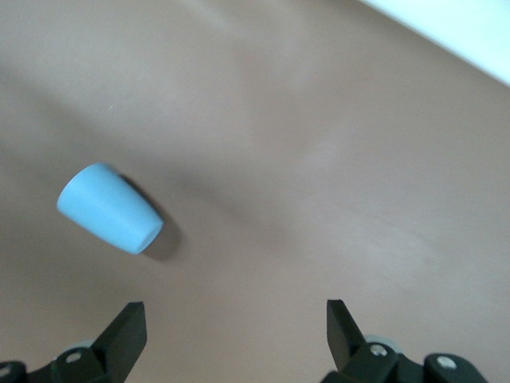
After a 10 cm push forward along its pointing axis, is the end effector still shy of the cup at (110, 208)?
A. Yes B. No
Answer: A
In which direction and by how much should the end effector translate sideways to align with the cup at (110, 208)?
A. left: 16.1 cm B. right: 16.1 cm
Answer: A
What's the tool-frame vertical offset between the gripper's line and the cup at (110, 208)?
Answer: up: 1.8 cm
